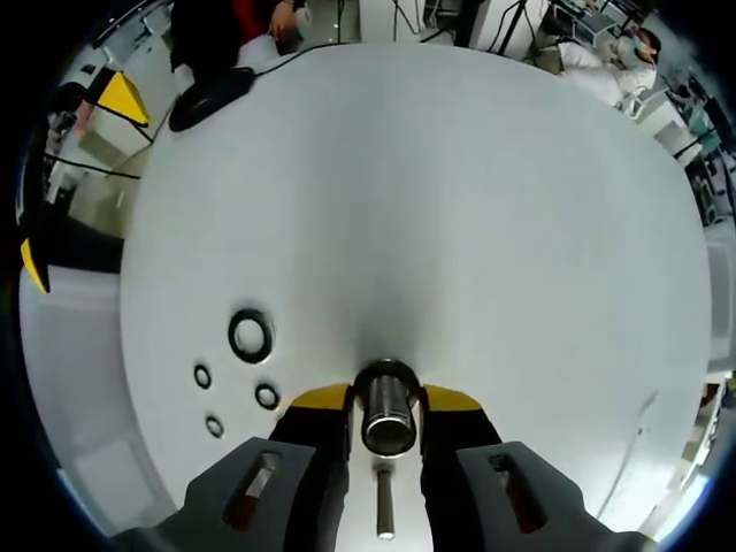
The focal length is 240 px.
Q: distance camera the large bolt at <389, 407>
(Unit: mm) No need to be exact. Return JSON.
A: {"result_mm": 77}
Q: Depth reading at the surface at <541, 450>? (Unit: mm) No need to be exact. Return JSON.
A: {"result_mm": 121}
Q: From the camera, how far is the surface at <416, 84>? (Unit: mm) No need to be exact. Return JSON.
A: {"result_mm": 159}
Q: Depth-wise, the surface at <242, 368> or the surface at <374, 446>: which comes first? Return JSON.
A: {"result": "surface at <374, 446>"}
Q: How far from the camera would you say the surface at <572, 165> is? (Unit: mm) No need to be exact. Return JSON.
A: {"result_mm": 149}
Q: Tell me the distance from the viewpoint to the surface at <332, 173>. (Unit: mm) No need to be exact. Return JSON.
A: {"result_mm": 149}
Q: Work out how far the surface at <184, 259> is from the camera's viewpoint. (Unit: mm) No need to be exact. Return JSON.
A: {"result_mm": 144}
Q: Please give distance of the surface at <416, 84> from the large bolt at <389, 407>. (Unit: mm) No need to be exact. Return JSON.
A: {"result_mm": 231}
